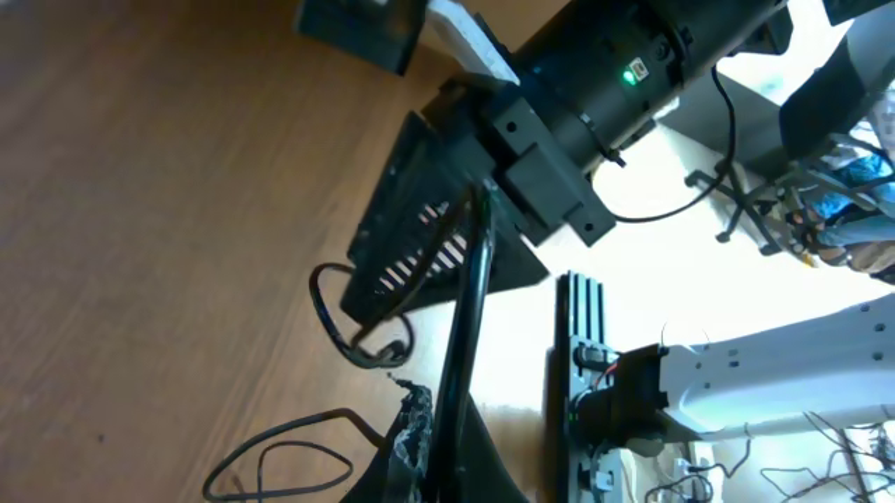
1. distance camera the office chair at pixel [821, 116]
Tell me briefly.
Approximately 191.0 cm.
